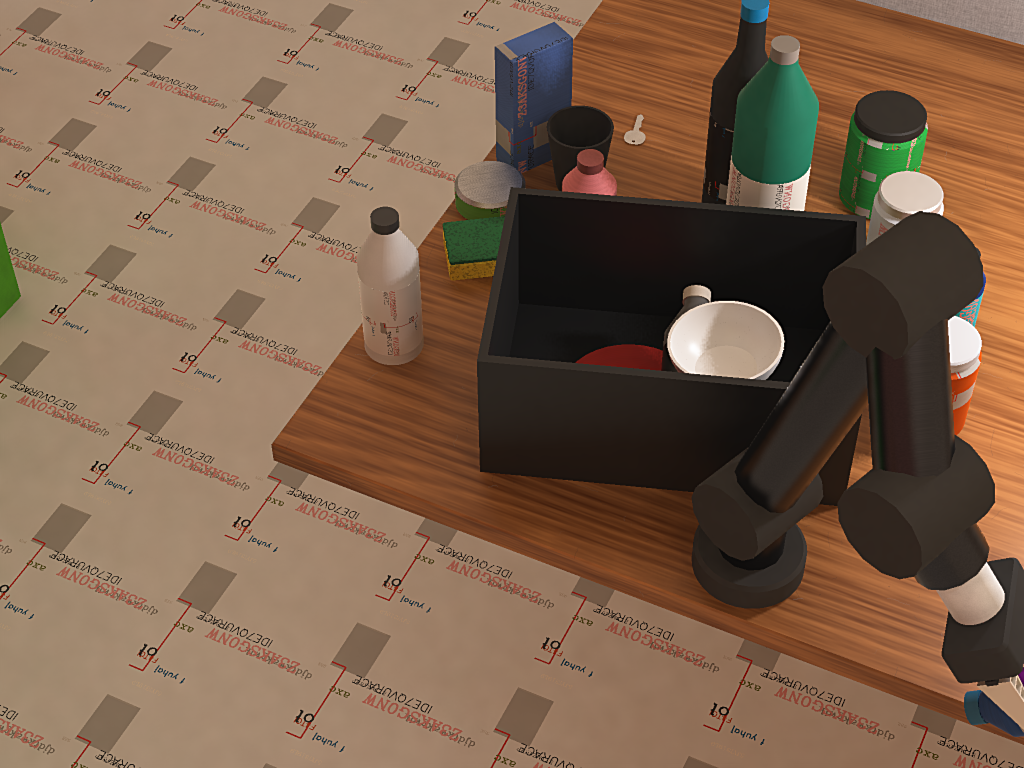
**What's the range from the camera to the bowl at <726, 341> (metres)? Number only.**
1.96

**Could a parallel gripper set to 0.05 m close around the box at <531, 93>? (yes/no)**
No.

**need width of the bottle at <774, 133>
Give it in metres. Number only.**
0.09

